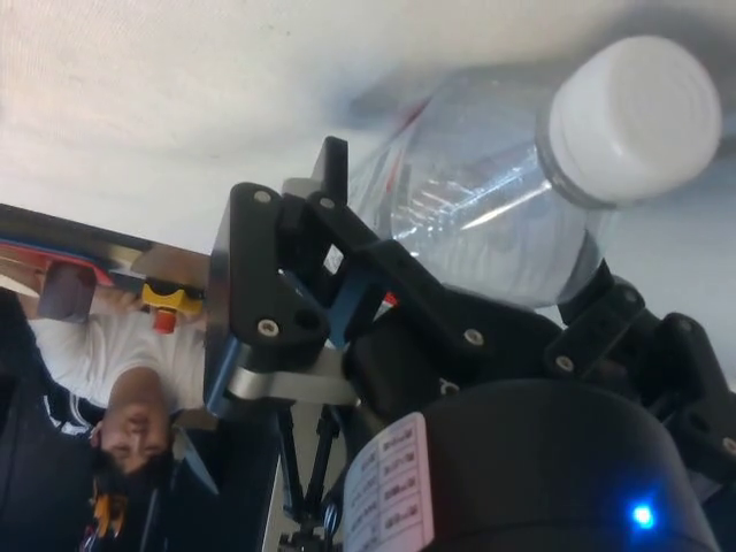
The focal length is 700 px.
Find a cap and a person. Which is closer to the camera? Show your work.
Cap: pixel (636, 115), depth ≈ 14.6 cm
Person: pixel (116, 381), depth ≈ 180.3 cm
Depths: 14.6 < 180.3
Answer: cap
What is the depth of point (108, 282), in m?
1.21
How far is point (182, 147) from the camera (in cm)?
31.6
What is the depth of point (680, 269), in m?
0.37
